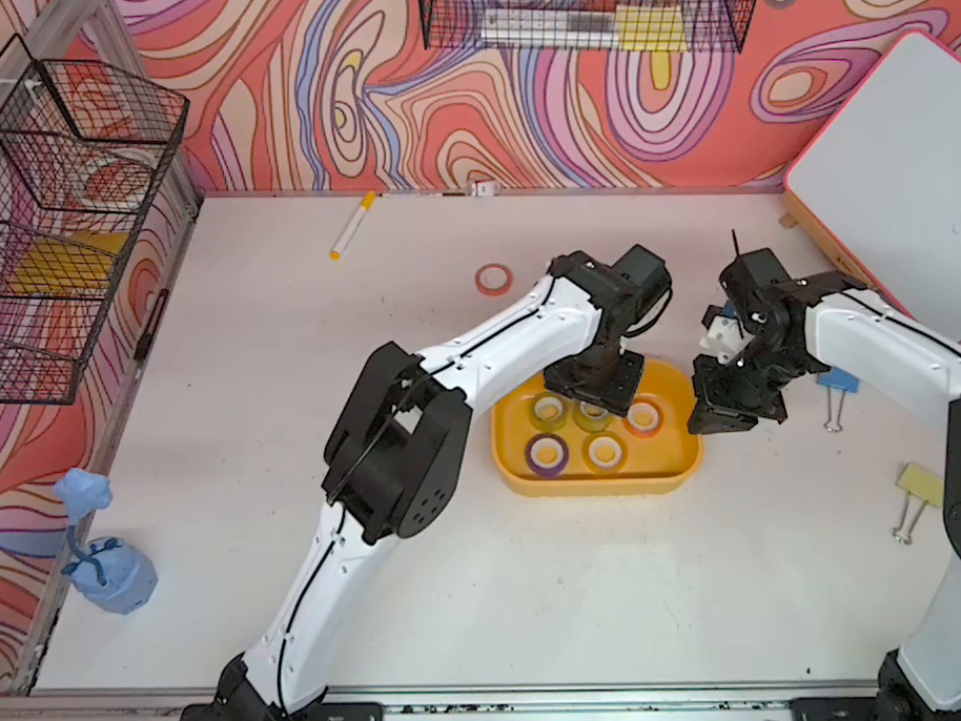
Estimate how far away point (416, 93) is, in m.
1.13
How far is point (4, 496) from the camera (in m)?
0.83
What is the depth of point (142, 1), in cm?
100.3
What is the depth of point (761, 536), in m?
0.89
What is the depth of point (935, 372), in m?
0.55
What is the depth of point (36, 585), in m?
0.88
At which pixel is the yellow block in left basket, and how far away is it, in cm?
(78, 264), 72.6 cm
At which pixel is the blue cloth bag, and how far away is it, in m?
(113, 576), 0.777 m
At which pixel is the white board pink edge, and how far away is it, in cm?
(960, 207), 96.5 cm
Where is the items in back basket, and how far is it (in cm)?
(520, 28), 83.3 cm
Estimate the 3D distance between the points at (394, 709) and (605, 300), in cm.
48.0
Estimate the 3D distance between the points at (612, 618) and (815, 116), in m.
0.76
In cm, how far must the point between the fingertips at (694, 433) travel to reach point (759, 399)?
12.6
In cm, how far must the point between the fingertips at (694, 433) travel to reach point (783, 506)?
13.9
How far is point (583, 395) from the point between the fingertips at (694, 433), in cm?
15.2
